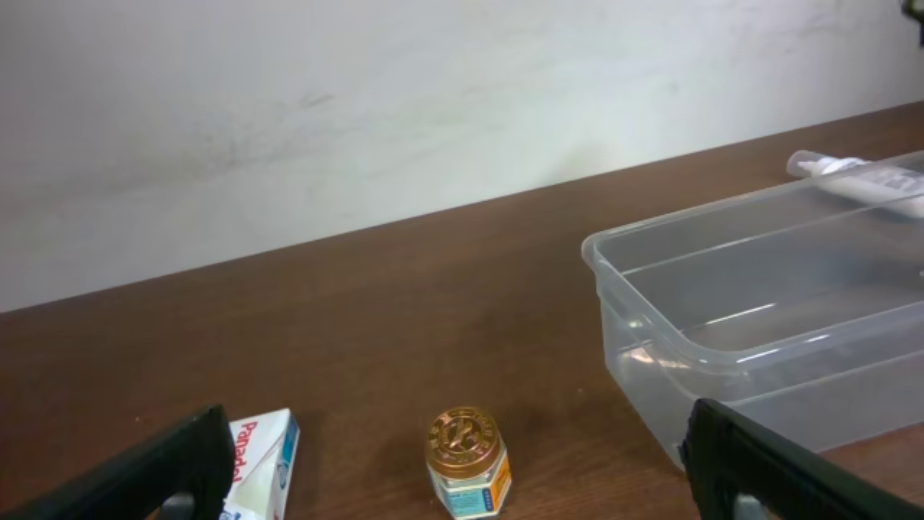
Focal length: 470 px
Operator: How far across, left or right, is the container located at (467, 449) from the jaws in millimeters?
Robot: Right 2 mm.
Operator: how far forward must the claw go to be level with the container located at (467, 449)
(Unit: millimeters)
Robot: 99 mm.
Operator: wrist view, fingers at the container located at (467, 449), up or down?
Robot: Down.
